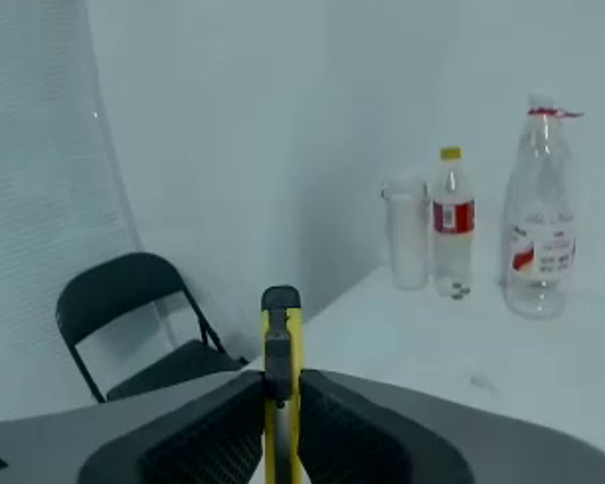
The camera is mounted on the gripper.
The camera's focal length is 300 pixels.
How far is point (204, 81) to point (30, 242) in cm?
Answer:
approx. 78.3 centimeters
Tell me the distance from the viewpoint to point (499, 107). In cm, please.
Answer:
approx. 37.7 centimeters
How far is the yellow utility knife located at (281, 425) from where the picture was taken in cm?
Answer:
approx. 10.1 centimeters
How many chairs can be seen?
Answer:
One chair
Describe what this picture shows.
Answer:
A gripper holds a yellow and black utility knife in front of a white table with two clear plastic bottles and a clear container on it, with a dark folding chair off to the left.
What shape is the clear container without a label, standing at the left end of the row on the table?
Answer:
Cylindrical
